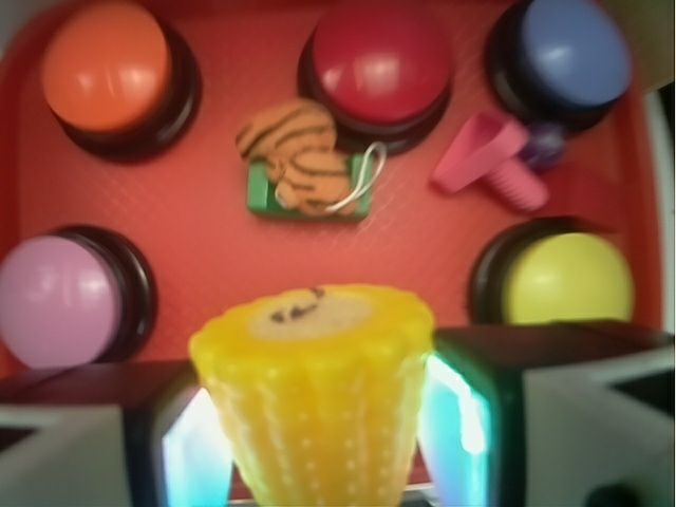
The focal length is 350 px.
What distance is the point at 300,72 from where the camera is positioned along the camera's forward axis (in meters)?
0.18

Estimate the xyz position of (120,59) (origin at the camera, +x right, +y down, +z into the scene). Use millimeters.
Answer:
(-100, -99, 164)

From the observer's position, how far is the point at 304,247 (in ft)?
0.65

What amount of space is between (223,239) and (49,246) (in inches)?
3.43

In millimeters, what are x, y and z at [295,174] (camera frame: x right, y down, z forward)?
(-11, -37, 152)

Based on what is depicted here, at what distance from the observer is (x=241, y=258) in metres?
0.20

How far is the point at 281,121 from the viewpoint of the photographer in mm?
154

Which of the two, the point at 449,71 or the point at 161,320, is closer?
the point at 449,71

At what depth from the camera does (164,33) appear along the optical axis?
0.17 meters

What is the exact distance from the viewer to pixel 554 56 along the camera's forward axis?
0.17 meters

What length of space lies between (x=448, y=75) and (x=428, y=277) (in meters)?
0.11

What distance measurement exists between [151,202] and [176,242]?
0.091 ft

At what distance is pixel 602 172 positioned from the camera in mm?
203

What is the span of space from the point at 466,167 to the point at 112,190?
196 mm

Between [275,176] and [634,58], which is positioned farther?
[634,58]

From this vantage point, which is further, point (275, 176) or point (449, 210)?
point (449, 210)

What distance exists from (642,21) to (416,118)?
0.560 feet

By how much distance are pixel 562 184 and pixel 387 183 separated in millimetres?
96

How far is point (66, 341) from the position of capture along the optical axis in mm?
166

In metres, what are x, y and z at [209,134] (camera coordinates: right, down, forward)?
(-0.064, -0.071, 0.199)

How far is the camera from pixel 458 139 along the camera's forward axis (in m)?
0.20
